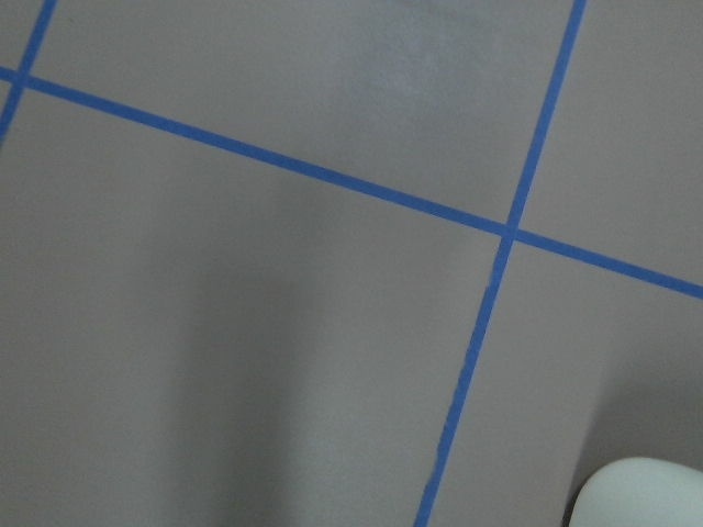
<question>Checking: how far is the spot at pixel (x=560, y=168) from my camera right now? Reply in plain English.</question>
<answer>40.4 centimeters.</answer>
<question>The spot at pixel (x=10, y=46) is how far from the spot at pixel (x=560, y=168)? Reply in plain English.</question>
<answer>Straight line: 44.2 centimeters.</answer>
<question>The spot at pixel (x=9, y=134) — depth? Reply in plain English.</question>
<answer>Close to 39.0 centimeters.</answer>
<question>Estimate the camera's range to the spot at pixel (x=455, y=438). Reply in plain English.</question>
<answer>It's 39.3 centimeters away.</answer>
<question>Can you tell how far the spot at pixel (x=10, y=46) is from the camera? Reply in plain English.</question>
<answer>About 39.3 centimeters from the camera.</answer>
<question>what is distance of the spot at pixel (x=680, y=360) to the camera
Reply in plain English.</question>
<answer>The spot at pixel (x=680, y=360) sits about 40.2 centimeters away.</answer>
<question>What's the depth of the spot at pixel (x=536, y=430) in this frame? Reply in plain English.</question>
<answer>39.6 centimeters or so.</answer>
